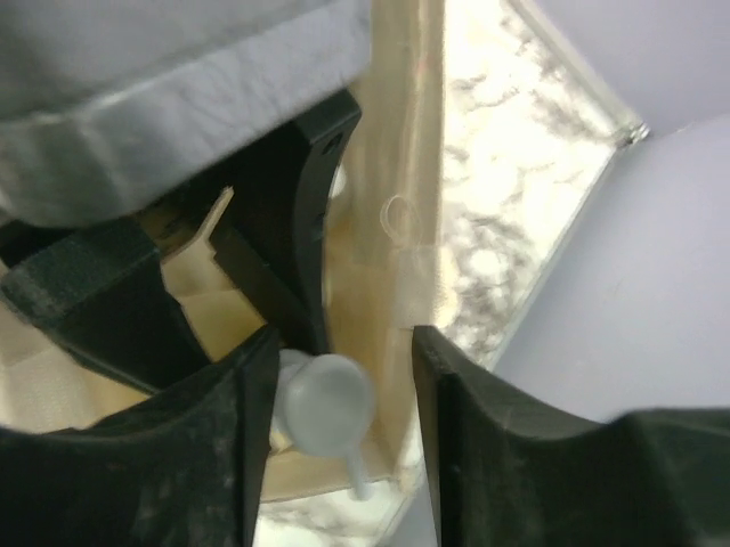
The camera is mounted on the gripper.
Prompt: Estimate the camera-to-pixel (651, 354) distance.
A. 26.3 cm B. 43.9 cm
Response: B

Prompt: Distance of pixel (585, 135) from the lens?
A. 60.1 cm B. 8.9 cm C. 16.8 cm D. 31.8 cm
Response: A

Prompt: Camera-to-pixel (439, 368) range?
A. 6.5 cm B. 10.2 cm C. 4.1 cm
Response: B

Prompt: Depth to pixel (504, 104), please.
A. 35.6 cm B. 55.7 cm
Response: B

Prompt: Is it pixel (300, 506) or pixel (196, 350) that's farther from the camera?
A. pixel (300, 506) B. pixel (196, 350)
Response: A

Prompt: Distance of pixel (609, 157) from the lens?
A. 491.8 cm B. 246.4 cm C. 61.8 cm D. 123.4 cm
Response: C

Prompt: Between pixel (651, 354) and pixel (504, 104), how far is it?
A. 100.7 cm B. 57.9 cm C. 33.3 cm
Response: C

